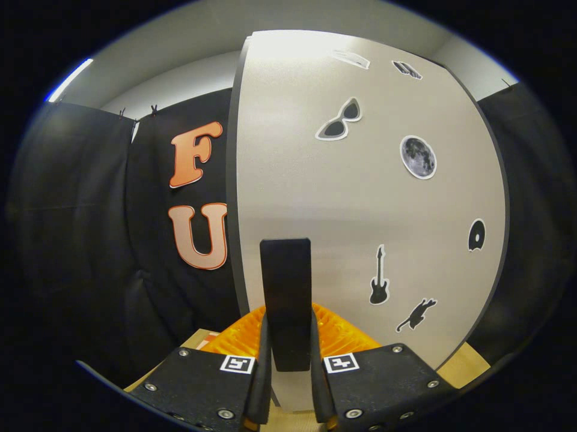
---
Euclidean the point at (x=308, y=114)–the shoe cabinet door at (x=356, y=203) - 9.8 centimetres
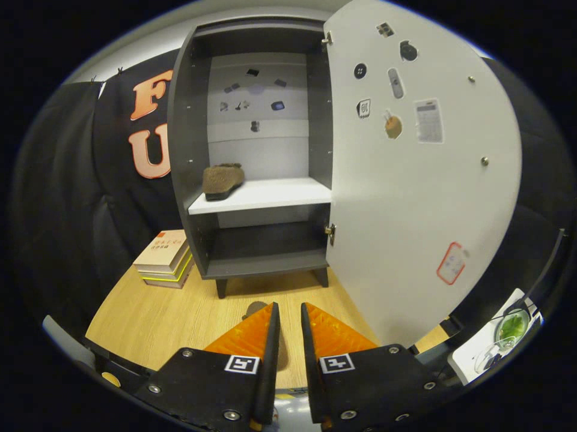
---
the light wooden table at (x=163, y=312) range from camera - 41.1 centimetres
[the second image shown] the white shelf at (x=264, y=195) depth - 46.1 centimetres
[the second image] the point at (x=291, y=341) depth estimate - 36.3 centimetres
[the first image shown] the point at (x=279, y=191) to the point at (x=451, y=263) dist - 19.5 centimetres
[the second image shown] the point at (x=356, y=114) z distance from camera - 28.1 centimetres
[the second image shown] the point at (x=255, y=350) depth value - 7.9 centimetres
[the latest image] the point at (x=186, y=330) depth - 36.1 centimetres
